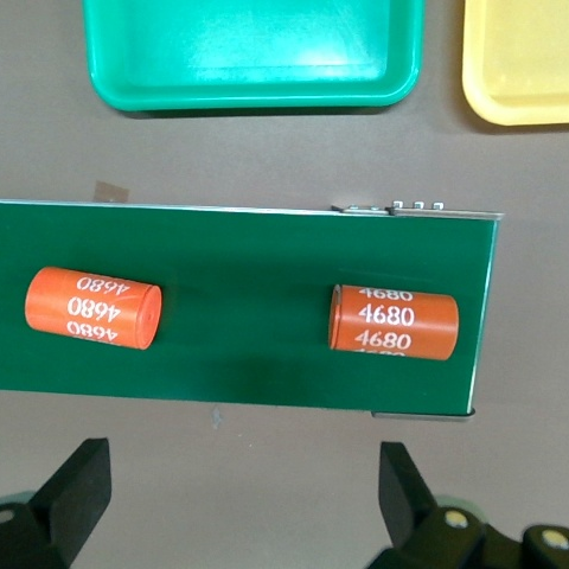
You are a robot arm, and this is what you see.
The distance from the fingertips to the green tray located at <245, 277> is 183 millimeters.
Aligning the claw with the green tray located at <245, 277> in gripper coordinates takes 12 millimeters left and 46 millimeters up.
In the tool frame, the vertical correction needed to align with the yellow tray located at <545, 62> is 211 millimeters up.
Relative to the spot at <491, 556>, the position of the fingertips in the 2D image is higher.
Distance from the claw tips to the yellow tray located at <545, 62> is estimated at 374 millimeters.
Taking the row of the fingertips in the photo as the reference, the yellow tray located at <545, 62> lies above it.
